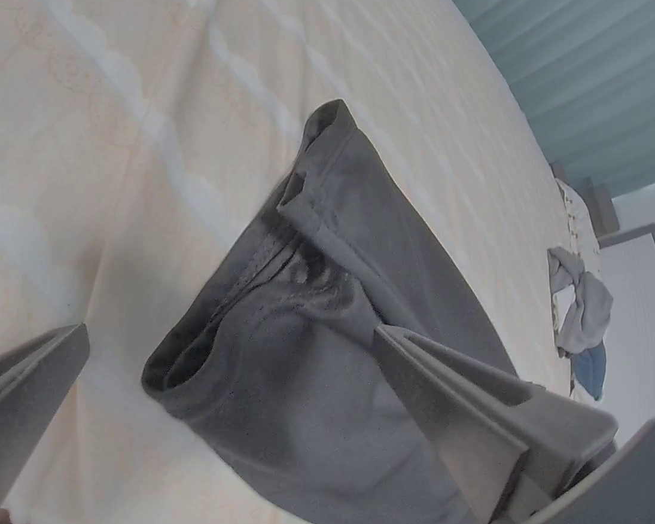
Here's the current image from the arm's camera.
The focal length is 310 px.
From where this photo was taken, how far away is the spot at pixel column 256, row 115? (Unit: millimeters) Just the number.
153
From where this photo was taken, how far away is the spot at pixel column 177, row 389? (Unit: millimeters) Just the number.
100
From where this photo was taken, how far away is the spot at pixel column 79, row 67? (Unit: millimeters) Just the number.
83
From where this photo was taken, how far away is the spot at pixel column 458, row 255? (Unit: millimeters) Just the number.
301
From where this photo was taken, how far away is the spot at pixel column 62, row 83? (Unit: millimeters) Just the number.
78
From where this photo was taken, how far away is the spot at pixel column 495, row 342? (Unit: millimeters) Just the number.
317
For this image, determine the depth of the spot at pixel column 283, row 192. (Unit: millimeters) Just the number.
149
